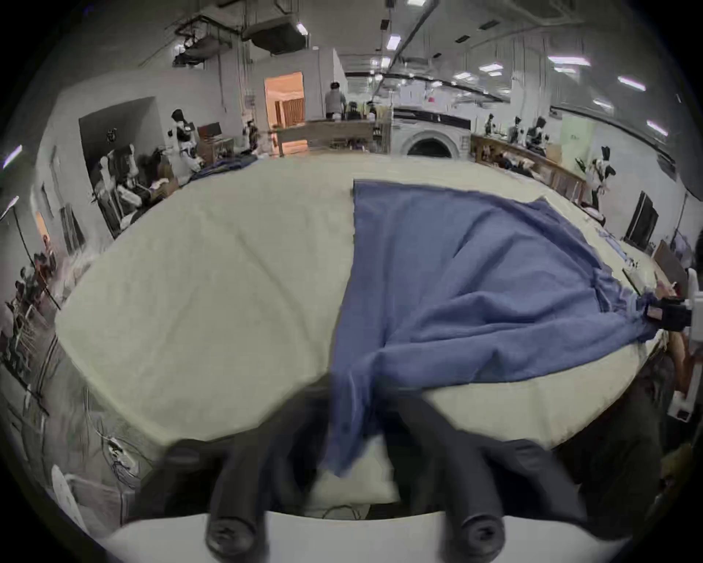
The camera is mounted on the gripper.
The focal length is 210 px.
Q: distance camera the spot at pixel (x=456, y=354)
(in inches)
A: 4.6
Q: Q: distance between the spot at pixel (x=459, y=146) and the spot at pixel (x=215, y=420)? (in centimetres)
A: 176.3
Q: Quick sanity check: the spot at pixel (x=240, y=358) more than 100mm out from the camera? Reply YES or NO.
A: YES
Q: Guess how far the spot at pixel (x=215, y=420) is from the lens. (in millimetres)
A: 119
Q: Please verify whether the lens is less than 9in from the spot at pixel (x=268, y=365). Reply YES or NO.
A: YES
